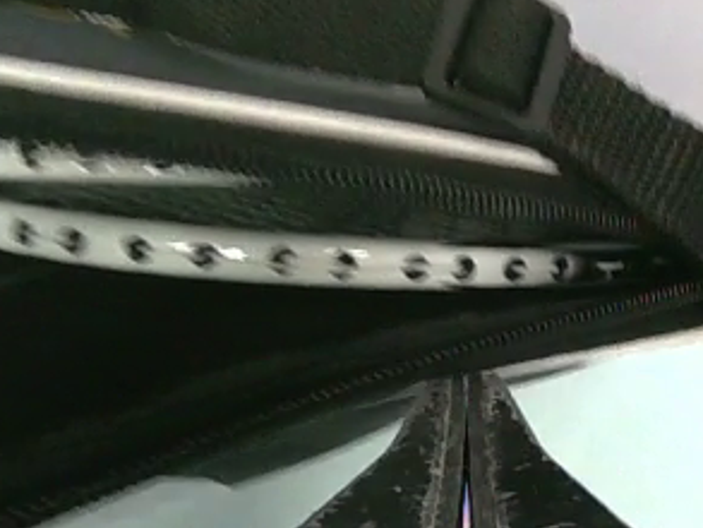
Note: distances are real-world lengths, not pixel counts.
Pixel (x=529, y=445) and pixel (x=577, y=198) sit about 3.8 cm from each other.
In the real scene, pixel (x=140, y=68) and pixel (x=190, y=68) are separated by 0.6 cm, point to point.
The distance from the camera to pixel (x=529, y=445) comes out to 10.7 cm.
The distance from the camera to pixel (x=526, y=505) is 8.9 cm.
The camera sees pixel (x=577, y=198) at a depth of 12.7 cm.
